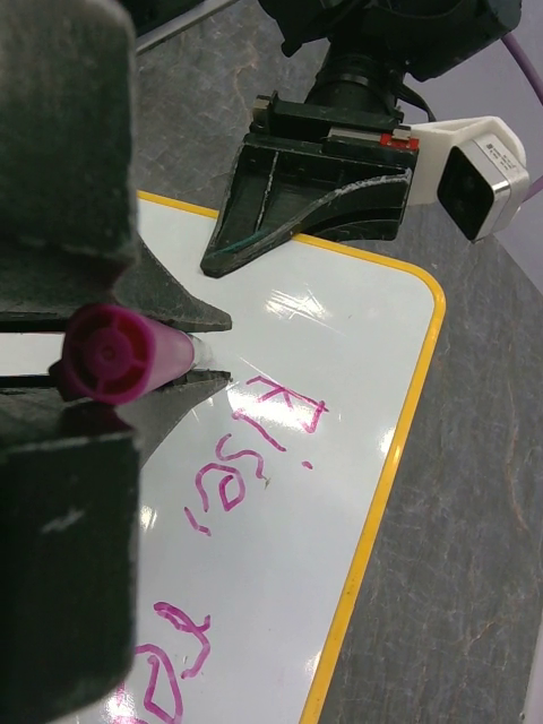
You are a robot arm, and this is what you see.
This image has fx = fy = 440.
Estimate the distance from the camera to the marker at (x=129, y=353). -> 6.4 centimetres
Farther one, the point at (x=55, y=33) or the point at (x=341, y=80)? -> the point at (x=341, y=80)
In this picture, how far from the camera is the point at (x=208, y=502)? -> 19.1 centimetres
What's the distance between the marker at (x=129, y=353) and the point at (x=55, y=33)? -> 4.0 centimetres
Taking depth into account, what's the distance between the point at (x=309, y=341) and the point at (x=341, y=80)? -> 16.2 centimetres
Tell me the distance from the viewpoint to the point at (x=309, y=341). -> 22.6 centimetres
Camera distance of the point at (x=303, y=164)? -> 24.9 centimetres
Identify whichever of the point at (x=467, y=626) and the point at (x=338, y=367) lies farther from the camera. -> the point at (x=467, y=626)
